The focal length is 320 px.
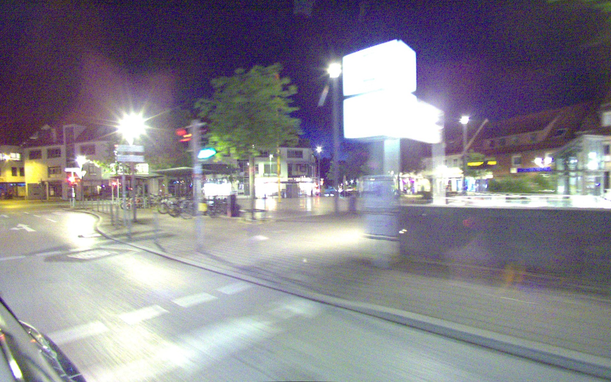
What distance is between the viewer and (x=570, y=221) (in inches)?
182

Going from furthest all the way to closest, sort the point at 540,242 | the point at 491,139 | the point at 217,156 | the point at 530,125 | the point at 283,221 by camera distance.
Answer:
the point at 217,156 → the point at 491,139 → the point at 530,125 → the point at 283,221 → the point at 540,242

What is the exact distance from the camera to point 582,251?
4558mm

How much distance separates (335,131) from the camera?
17.4 meters

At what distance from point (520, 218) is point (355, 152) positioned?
2089 inches

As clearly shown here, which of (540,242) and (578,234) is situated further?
(540,242)

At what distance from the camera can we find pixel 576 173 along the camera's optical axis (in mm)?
22034

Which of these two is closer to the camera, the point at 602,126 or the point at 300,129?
the point at 300,129

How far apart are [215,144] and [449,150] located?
142ft

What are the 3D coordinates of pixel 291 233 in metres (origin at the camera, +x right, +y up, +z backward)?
(-0.32, -1.42, -10.57)

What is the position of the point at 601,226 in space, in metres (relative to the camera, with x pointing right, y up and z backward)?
(4.18, -0.50, -4.41)

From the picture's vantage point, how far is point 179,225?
1316 cm

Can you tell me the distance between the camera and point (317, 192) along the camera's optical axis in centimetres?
6185

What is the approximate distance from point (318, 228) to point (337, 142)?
23.8 feet

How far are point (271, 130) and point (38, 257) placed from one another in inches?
327

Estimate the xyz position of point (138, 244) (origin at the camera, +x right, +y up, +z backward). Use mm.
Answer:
(-4637, -1526, -9092)

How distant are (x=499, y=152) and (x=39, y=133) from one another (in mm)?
92970

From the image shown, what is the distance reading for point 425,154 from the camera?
55.6 metres

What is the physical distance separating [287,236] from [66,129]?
65.9 metres

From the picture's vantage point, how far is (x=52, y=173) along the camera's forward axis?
60.3 metres

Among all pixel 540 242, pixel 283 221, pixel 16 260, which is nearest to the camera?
pixel 540 242

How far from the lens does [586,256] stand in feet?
14.9

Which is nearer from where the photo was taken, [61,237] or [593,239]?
[593,239]
